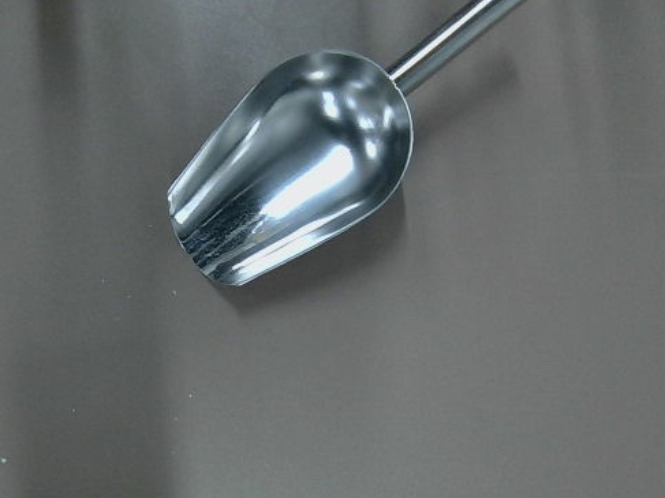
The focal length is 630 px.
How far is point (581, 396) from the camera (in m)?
0.371
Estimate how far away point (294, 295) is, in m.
0.378
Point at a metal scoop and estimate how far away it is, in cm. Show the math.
Location: (313, 150)
Opposite edges: (290, 59), (403, 172)
Apparent size = sqrt((403 - 290)^2 + (172 - 59)^2) = 160 px
True size ≈ 8.9 cm
Distance = focal length * true size / apparent size = 630 * 8.9 / 160 = 35.0 cm
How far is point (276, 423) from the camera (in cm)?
37.5
